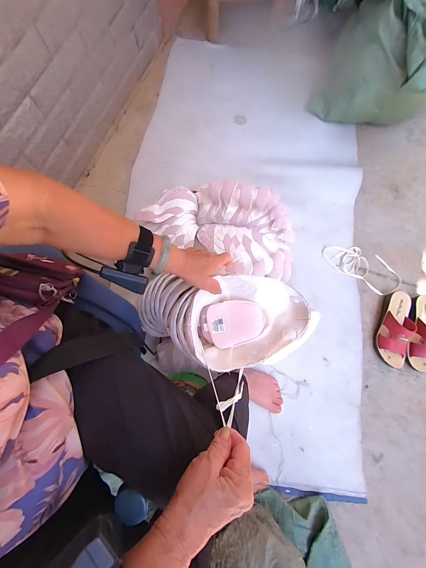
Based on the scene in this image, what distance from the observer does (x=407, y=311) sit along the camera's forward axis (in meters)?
0.699

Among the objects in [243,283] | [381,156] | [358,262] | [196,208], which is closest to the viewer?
[243,283]

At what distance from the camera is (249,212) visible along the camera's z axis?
646 millimetres

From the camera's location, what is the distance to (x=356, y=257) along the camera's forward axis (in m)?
0.760

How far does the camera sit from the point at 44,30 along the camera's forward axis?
52.7 cm

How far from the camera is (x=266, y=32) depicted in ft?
3.222

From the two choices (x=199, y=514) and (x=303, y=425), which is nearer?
(x=199, y=514)

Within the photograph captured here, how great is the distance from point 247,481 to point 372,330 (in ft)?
2.216

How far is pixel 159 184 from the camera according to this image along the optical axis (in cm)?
83.1

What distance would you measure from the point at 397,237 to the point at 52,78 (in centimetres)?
112.3

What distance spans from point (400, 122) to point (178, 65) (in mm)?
883

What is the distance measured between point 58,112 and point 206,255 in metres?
0.634

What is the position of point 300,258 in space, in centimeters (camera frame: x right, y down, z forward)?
(29.4, -8.7, 77.5)

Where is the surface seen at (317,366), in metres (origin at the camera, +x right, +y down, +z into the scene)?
(0.313, 0.248, 0.688)

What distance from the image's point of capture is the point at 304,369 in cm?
68.9

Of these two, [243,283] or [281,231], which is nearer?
[243,283]

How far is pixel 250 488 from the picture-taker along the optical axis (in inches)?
8.67

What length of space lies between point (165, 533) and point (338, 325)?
0.679m

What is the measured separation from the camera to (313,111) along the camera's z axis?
2.773ft

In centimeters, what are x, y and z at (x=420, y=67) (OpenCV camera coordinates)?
(54.4, -56.6, 60.8)

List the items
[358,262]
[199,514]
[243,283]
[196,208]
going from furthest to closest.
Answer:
1. [358,262]
2. [196,208]
3. [243,283]
4. [199,514]

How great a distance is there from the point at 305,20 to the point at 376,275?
1128 millimetres

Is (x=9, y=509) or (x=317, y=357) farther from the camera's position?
(x=317, y=357)
